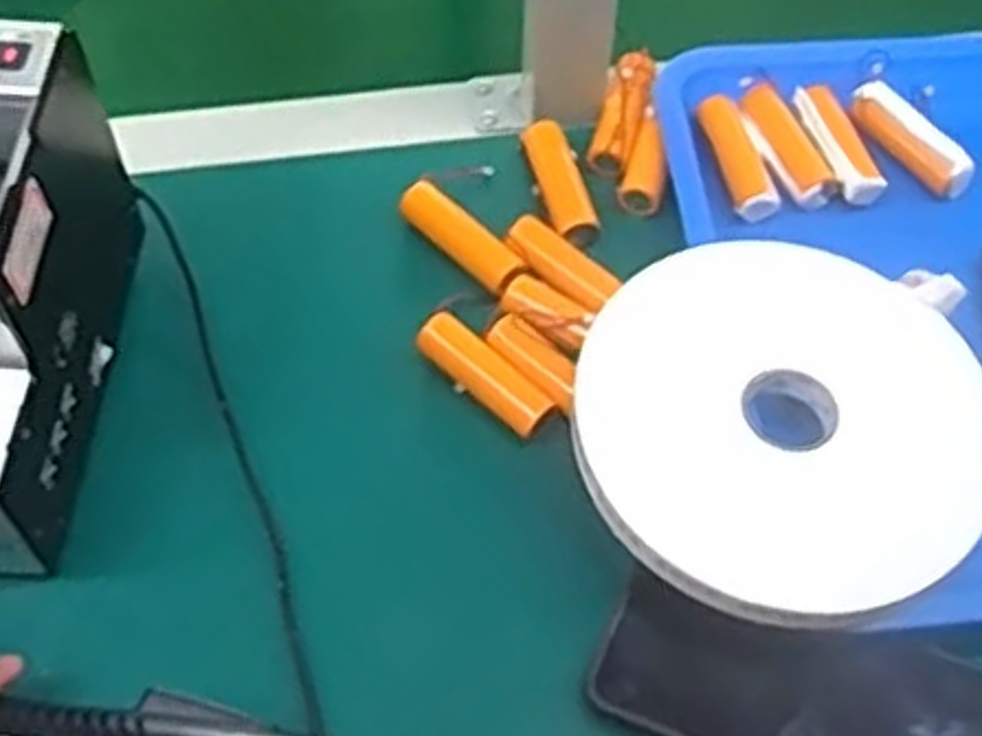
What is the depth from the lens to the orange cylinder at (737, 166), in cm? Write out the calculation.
Edges: (710, 95), (765, 219)
Real span parallel to the image plane ~ 7.0 cm
Apparent span = sqrt((765 - 710)**2 + (219 - 95)**2) = 136 px
Focal length ~ 1280 px
Depth = focal length * real span / apparent span = 1280 * 7.0 / 136 = 65.9 cm
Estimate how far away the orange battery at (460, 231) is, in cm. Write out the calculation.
Edges: (405, 191), (511, 280)
Real span parallel to the image plane ~ 6.9 cm
Apparent span = sqrt((511 - 405)**2 + (280 - 191)**2) = 138 px
Depth = focal length * real span / apparent span = 1280 * 6.9 / 138 = 64.0 cm
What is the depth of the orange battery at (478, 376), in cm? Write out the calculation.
Edges: (424, 323), (542, 429)
Real span parallel to the image plane ~ 7.3 cm
Apparent span = sqrt((542 - 424)**2 + (429 - 323)**2) = 159 px
Depth = focal length * real span / apparent span = 1280 * 7.3 / 159 = 58.8 cm
